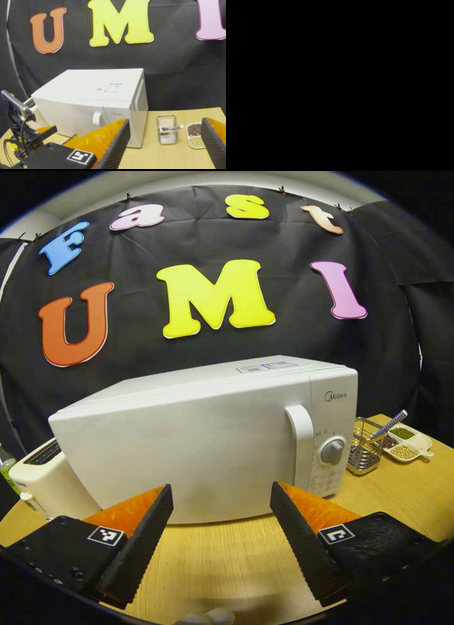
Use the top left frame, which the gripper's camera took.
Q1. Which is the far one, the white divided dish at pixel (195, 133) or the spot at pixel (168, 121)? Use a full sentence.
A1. From the camera's viewpoint, the farther of the white divided dish at pixel (195, 133) and the spot at pixel (168, 121) is the spot at pixel (168, 121).

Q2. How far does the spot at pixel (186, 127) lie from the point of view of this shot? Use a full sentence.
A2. In this image, the depth of the spot at pixel (186, 127) is roughly 0.504 meters.

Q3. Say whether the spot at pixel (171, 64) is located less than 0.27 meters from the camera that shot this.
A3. no

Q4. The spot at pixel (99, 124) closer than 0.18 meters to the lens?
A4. no

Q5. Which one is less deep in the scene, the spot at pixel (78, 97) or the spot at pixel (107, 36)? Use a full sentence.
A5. Of the spot at pixel (78, 97) and the spot at pixel (107, 36), the lower depth value goes to the spot at pixel (78, 97).

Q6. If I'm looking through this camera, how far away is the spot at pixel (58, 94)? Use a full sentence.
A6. The spot at pixel (58, 94) appears at a camera distance of 0.516 meters.

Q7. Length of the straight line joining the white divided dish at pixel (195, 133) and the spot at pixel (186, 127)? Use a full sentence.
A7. In the real scene, the white divided dish at pixel (195, 133) and the spot at pixel (186, 127) are separated by 0.055 meters, point to point.

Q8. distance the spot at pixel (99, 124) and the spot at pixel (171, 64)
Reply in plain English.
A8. Straight-line distance, the spot at pixel (99, 124) to the spot at pixel (171, 64): 0.483 meters.

